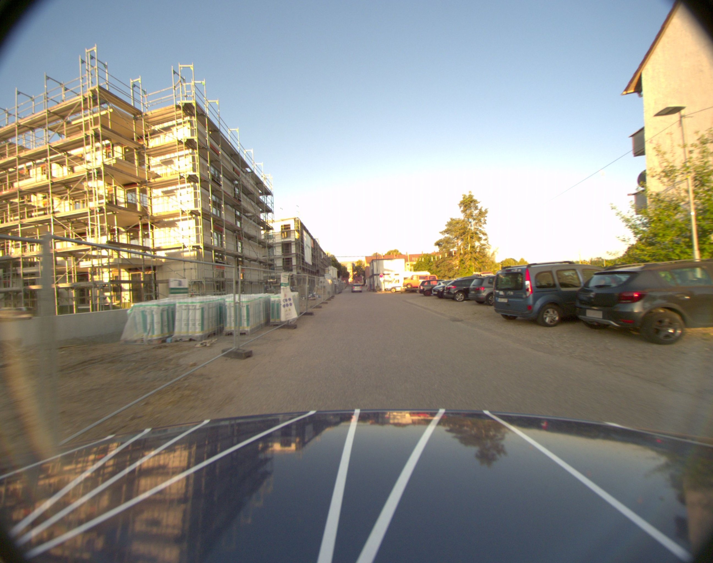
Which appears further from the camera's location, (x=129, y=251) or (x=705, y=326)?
(x=129, y=251)

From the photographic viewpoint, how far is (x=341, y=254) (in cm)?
4466

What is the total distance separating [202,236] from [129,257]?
18.4 feet

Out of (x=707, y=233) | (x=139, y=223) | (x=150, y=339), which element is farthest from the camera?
(x=139, y=223)

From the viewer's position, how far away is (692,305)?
4826mm

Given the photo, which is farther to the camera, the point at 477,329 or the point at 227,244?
the point at 227,244

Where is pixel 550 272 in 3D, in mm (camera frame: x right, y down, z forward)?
(5475, -352, 7137)

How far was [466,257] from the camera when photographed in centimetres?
5533

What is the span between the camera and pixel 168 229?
629 inches

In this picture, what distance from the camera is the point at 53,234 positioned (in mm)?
17597

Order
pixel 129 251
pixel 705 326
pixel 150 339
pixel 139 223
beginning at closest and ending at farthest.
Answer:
pixel 705 326 → pixel 150 339 → pixel 139 223 → pixel 129 251

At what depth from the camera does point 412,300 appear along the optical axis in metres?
20.7

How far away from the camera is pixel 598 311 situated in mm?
5748

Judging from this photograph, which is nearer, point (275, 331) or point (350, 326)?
point (275, 331)

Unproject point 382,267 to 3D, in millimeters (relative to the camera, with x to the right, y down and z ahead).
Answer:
(4556, -3009, 46088)

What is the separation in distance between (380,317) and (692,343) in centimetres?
865

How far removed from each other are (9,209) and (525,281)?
32025 millimetres

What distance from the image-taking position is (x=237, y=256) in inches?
763

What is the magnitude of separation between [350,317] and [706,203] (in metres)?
12.0

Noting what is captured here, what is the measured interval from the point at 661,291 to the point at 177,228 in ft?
68.3

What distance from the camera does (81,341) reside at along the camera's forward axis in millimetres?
7388

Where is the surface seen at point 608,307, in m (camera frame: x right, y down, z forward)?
(5.48, 0.51, 5.48)

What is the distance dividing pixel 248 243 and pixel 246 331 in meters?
18.3
